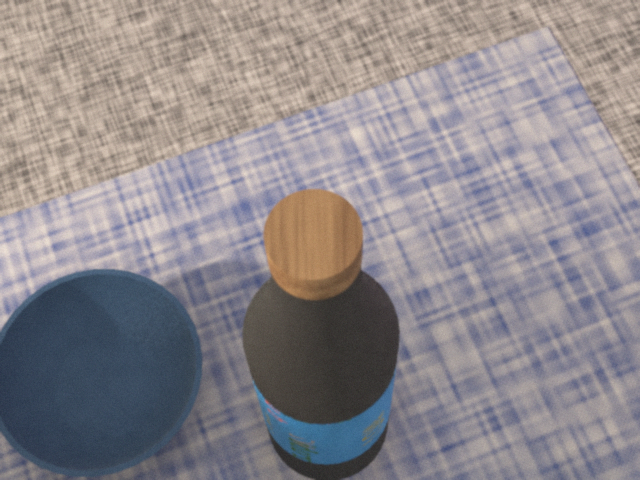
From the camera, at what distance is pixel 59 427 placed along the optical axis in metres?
0.527

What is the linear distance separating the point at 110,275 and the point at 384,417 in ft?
0.523

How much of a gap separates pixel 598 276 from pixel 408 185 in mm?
112

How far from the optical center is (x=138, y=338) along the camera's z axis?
54.6cm

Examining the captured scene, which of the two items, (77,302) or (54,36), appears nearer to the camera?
(77,302)

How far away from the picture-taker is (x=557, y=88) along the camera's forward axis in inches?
23.82

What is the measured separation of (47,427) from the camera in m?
0.524

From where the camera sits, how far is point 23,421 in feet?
1.694

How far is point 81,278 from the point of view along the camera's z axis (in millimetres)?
530

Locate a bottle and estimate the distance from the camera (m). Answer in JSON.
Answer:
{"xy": [321, 339], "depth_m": 0.363}

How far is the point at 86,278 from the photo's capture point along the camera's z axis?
531 mm

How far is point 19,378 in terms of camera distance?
527 millimetres

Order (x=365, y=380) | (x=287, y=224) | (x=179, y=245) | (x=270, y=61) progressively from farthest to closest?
(x=270, y=61) → (x=179, y=245) → (x=365, y=380) → (x=287, y=224)

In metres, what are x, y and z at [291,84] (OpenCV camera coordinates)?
(-0.043, -0.232, 1.590)

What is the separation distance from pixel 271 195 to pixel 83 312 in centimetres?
11.9

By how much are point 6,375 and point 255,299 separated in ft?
0.594

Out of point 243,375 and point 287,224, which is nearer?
point 287,224

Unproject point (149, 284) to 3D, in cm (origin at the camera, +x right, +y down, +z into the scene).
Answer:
(-8.4, 2.2, 52.7)
